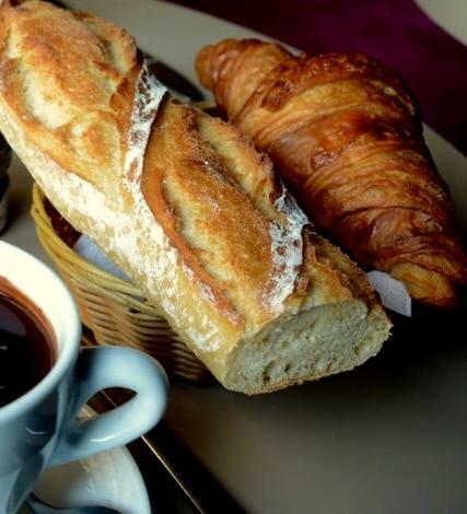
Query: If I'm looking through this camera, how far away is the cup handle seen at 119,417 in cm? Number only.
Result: 47.5
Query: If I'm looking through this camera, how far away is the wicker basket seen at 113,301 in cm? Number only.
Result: 58.4
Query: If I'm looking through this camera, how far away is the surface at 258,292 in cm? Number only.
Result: 53.5
